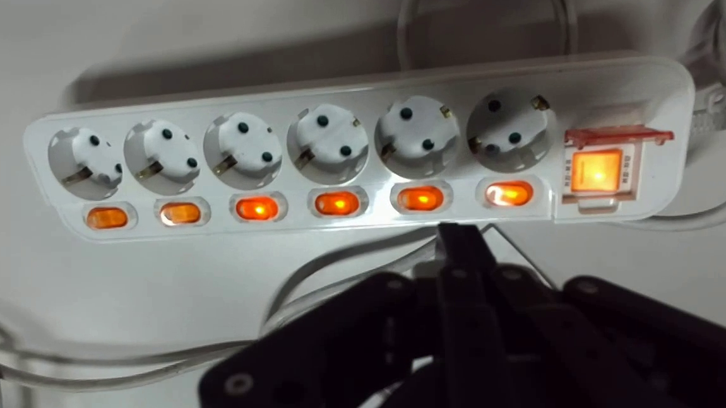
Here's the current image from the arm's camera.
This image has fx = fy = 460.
Input: What's the length of the vector from the surface at (346,407) to the surface at (40,35)? Reply in plain English.
Output: My estimate is 26.7cm.
Input: The surface at (532,210) is how far from the camera? Reply in plain English.
Output: Approximately 22.2cm.
Input: What's the distance from my viewpoint to the surface at (174,168)? Reply in plain English.
Output: The depth is 25.3cm.
Input: How much farther from the camera is the surface at (450,92) than the surface at (346,407)? Reply in plain English.
Output: 9.7cm, approximately.
Input: From the camera's viewpoint, is the surface at (121,135) closer in than the surface at (523,360)? Return a boolean.
Output: false
Input: the depth at the surface at (40,35)? Reply in plain English.
Output: I'd say 25.7cm.
